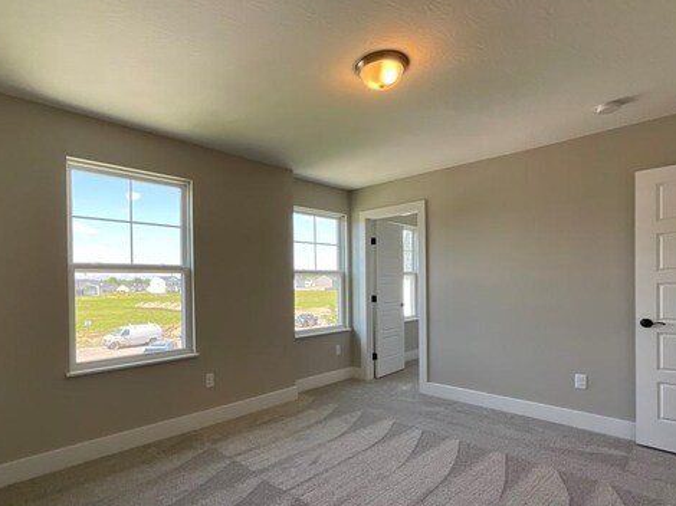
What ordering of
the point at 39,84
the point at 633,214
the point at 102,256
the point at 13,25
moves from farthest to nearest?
the point at 633,214
the point at 102,256
the point at 39,84
the point at 13,25

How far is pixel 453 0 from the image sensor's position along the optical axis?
1.81 m

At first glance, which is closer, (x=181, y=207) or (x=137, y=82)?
(x=137, y=82)

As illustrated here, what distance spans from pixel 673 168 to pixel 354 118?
228 cm

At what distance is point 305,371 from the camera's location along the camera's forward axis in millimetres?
4400

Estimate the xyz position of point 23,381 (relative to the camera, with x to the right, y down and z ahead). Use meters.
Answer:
(-2.04, 0.84, 2.25)

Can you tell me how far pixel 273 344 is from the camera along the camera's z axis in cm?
384

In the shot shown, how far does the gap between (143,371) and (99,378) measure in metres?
0.31

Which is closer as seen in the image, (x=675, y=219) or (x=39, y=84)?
(x=39, y=84)

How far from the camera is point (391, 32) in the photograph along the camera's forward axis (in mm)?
1988

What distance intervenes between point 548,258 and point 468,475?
2078 millimetres

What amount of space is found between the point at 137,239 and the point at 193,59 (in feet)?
4.90

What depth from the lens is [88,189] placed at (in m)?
2.75

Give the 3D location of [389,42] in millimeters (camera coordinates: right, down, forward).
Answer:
(240, -1040, 2066)

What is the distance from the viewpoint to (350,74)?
2331 mm

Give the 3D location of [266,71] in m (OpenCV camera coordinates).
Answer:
(-0.42, -1.02, 2.26)

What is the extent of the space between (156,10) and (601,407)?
4.08 metres

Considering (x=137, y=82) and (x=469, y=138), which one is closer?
(x=137, y=82)

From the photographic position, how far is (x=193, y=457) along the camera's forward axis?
2565mm

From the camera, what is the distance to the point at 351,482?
2297mm

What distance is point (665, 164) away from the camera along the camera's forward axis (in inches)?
124

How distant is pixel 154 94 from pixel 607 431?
4.22 metres

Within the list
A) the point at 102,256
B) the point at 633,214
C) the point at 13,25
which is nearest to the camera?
the point at 13,25
